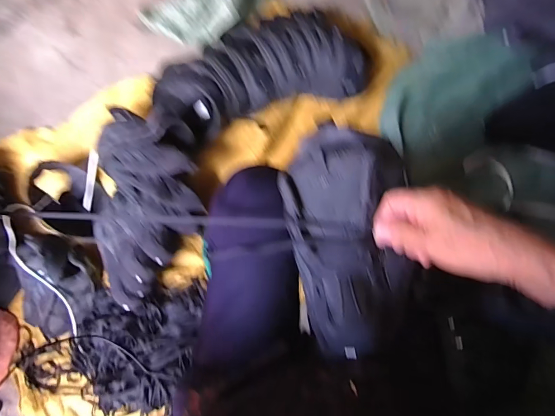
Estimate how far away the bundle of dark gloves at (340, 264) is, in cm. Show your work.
Edges: (327, 123), (376, 350)
Real span ≈ 24.4 cm
Span in the image = √((376 - 327)² + (350 - 123)²) = 232 px
Focal length ≈ 350 px
Depth = focal length × real span / span in the image = 350 × 24.4 / 232 = 36.8 cm
